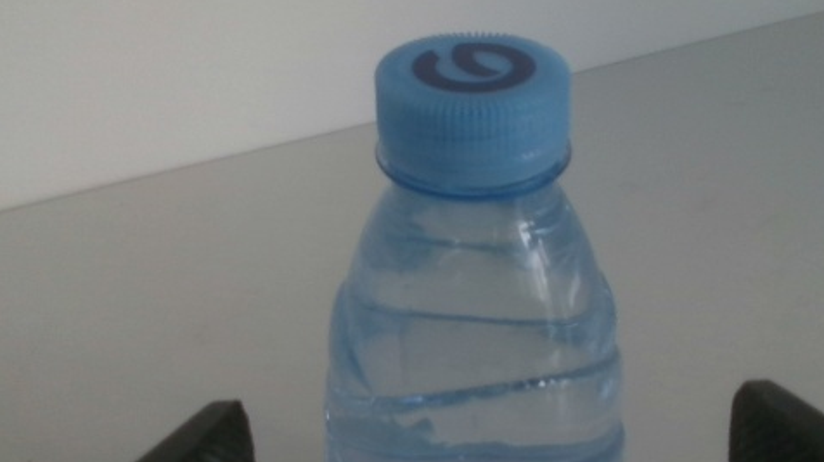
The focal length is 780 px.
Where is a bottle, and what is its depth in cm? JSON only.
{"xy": [475, 428], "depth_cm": 28.8}
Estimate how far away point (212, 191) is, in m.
0.432
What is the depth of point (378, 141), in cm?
48.6
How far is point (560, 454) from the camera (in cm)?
27.7
